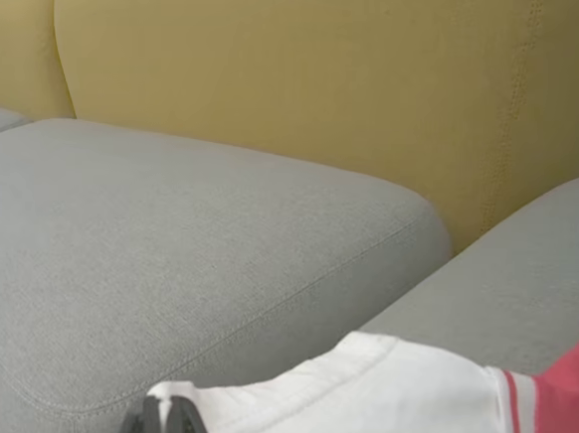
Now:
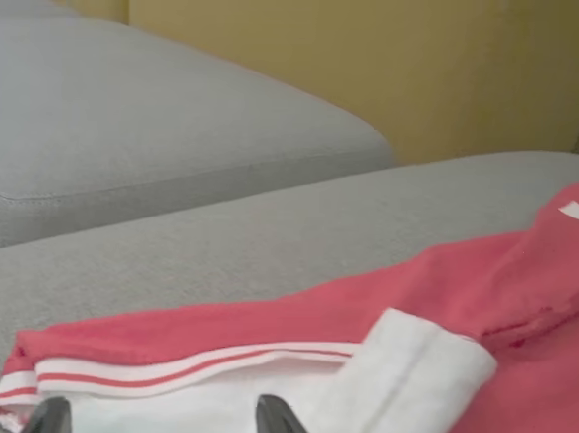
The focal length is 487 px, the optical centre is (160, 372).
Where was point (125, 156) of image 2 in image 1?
[182, 319]
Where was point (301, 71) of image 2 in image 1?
[290, 133]
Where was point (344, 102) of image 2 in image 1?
[351, 158]
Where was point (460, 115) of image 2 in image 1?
[493, 152]
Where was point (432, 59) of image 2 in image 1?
[447, 102]
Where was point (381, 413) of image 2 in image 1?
out of view
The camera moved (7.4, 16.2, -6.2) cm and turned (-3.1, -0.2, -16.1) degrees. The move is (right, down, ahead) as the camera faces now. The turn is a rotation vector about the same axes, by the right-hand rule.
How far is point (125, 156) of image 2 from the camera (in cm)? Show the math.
Same point in image 1: (182, 319)
Lens distortion: small
With the camera's turn undone = (182, 319) rotated by (3.1, 0.2, 16.1) degrees = (201, 301)
Parallax in y = 301 - 156 = 145 px
Pixels from centre = 301 - 372 = -71 px
Depth = (focal length * move down - pixels from centre * move ahead) / parallax = (487 * 16.2 - (-71) * (-6.2)) / 145 = (7889.4 - 440.2) / 145 = 7449.2 / 145 = 51.4 cm
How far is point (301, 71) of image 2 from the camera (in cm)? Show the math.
Same point in image 1: (290, 133)
Lens distortion: too large to triangulate
Estimated depth ≈ 81.3 cm
